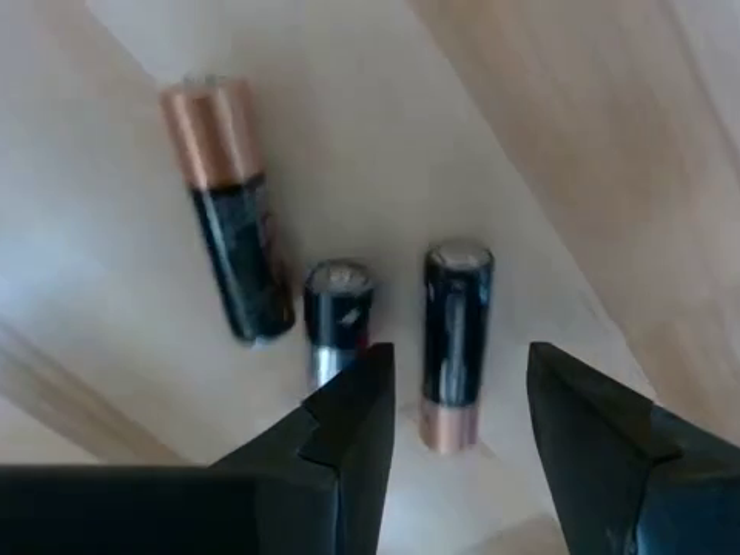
Question: Determine whether the black-and-copper battery seen at 457,259 is narrower than 2.7 cm.
A. No
B. Yes
Answer: B

Question: What distance is the black-and-copper battery seen at 457,259 from the camera at?
A. 28.1 cm
B. 9.7 cm
C. 16.5 cm
Answer: B

